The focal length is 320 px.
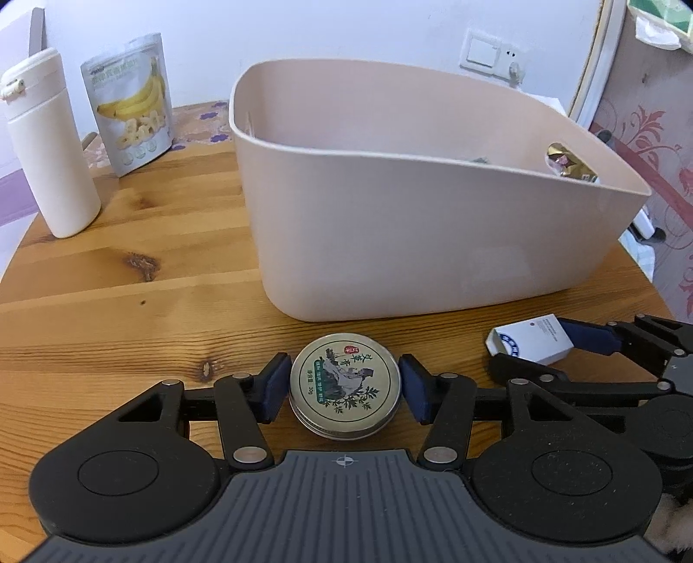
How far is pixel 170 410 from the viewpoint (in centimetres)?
7.4

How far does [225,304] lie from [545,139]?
1.084 feet

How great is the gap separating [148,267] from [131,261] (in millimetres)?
19

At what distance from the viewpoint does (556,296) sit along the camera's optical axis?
0.751ft

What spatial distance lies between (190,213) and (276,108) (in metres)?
0.12

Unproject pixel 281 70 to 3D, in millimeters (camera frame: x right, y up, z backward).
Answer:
(-51, 173, -218)

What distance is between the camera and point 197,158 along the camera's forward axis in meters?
0.32

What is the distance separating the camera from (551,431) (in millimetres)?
60

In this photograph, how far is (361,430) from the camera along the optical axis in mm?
119

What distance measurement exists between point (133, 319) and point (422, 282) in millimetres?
181

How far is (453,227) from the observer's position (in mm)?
129

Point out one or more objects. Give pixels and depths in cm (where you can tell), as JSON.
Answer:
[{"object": "banana-chip pouch", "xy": [130, 100], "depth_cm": 25.0}, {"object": "green-and-cream printed lid", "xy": [344, 386], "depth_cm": 13.0}, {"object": "cream cylindrical bottle", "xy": [48, 143]}, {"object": "large beige plastic tub", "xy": [390, 243], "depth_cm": 13.2}, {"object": "wooden plank table", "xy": [130, 277], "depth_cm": 20.0}]

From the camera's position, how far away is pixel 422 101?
0.866 ft

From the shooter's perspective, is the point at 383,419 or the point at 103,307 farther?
the point at 103,307

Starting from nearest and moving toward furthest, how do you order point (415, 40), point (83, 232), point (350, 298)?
point (350, 298), point (83, 232), point (415, 40)

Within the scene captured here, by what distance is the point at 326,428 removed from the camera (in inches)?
4.69

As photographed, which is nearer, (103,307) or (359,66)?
(103,307)

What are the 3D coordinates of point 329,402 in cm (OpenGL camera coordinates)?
(-0.6, -4.8, -12.6)
